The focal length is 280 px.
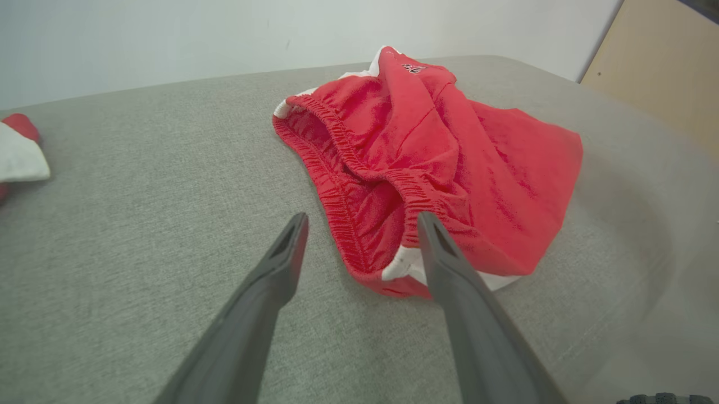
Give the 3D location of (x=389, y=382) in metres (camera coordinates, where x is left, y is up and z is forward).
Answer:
(-0.014, -0.083, 0.130)

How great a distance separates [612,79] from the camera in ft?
3.15

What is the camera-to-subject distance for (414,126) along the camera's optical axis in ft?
0.71

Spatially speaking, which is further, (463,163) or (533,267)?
(463,163)

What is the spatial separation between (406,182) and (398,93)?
0.12 meters

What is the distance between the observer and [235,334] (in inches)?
2.40

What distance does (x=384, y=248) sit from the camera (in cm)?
16.4

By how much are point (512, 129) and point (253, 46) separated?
19.16 inches

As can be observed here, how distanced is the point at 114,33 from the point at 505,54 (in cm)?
95.1

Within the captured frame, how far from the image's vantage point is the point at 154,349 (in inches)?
4.91

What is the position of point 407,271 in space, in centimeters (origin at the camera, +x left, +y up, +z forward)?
(-2.4, -2.9, 13.7)

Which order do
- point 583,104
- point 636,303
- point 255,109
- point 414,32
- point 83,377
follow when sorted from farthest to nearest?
point 414,32 → point 583,104 → point 255,109 → point 636,303 → point 83,377

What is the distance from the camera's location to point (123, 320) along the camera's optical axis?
5.10 inches

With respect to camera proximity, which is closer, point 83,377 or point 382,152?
point 83,377

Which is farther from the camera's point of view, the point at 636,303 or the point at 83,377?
the point at 636,303

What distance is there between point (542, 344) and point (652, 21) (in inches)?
50.53

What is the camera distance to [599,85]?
3.274 feet

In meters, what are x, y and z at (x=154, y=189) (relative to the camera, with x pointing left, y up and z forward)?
(0.143, 0.017, 0.183)

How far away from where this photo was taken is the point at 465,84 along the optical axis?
0.41m

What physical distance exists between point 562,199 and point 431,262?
0.19 metres

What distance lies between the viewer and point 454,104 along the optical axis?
9.61 inches

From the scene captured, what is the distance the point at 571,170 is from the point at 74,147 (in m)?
0.41

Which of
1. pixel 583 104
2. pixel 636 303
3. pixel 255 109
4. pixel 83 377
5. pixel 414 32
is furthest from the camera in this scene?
pixel 414 32
